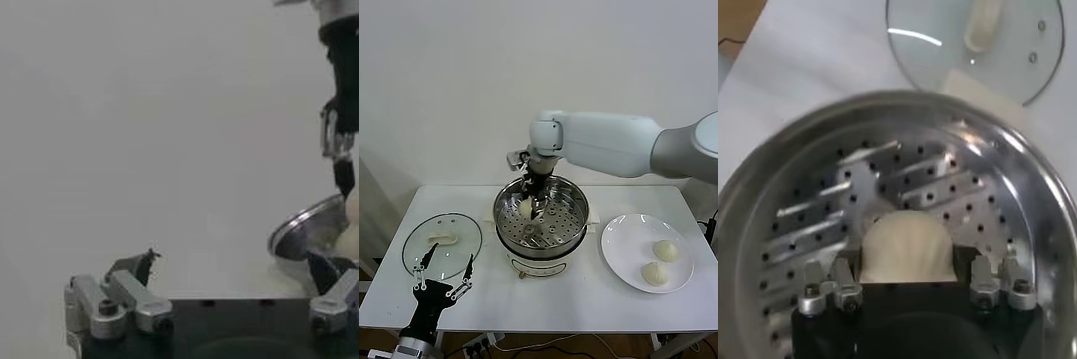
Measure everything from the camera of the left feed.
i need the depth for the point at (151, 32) 682 millimetres
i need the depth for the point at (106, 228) 705 millimetres
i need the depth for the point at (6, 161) 690 millimetres
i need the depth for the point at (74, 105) 686 millimetres
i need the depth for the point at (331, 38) 399 millimetres
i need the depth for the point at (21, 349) 719 millimetres
